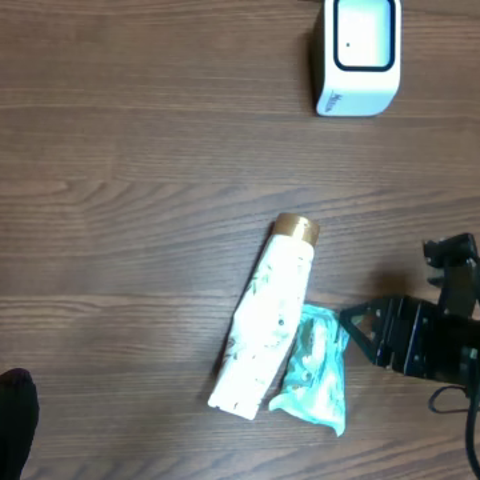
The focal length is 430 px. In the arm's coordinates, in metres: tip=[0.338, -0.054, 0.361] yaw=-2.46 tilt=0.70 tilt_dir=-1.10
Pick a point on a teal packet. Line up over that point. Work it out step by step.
Teal packet: pixel (310, 398)
Where the gripper would land: (192, 351)
Error right in the image ≈ 0.115 m
Error up in the image ≈ -0.043 m
Image right, in the arm's axes = (cos(yaw), sin(yaw)) = (cos(-2.46), sin(-2.46)) = (-0.777, -0.630)
Image up, in the arm's axes = (-sin(yaw), cos(yaw)) = (0.630, -0.777)
Move = error right * image right + error up * image up = 0.115 * (-0.777, -0.630) + (-0.043) * (0.630, -0.777) = (-0.116, -0.039) m
Target = tip + move = (0.338, -0.054) + (-0.116, -0.039) = (0.222, -0.093) m
Distance to move = sqrt((-0.116)^2 + (-0.039)^2) = 0.122 m
Lined up before moving (within 0.02 m)? 0.122 >= 0.02, so no
